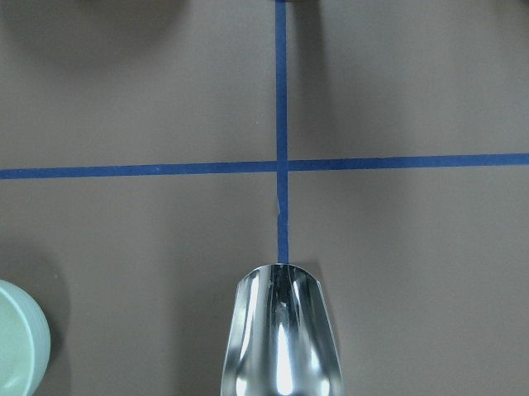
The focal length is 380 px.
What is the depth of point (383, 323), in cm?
33.5
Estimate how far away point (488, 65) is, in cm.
33.8
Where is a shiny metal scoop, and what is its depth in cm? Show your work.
Location: (282, 354)
Edge pixels: (231, 330), (331, 330)
Size in pixels = 331 - 231 = 100 px
Actual size ≈ 8.5 cm
Distance = focal length × actual size / size in pixels = 380 × 8.5 / 100 = 32.3 cm
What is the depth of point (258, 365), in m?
0.315
